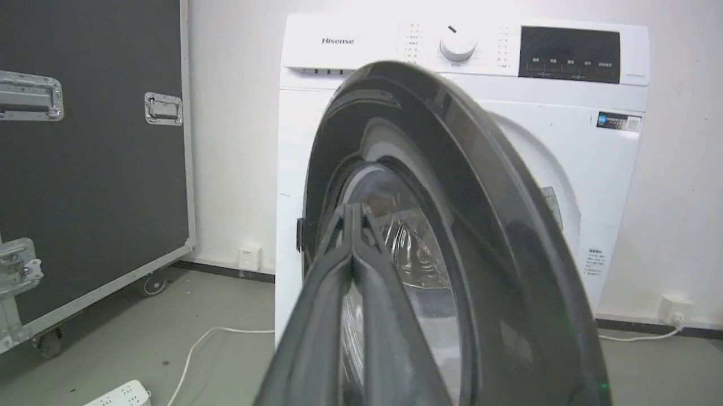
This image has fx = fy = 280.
The distance from the camera to point (87, 58) is 72.5 cm.
The nearer to the camera, of point (460, 45) and point (55, 143), is point (460, 45).
Along the camera's viewing axis, point (232, 385) is 72.0 cm out.
Relative to the camera, point (222, 255) sits at a depth of 126.1 cm.
The z-distance from the camera to point (645, 53) is 39.1 cm.
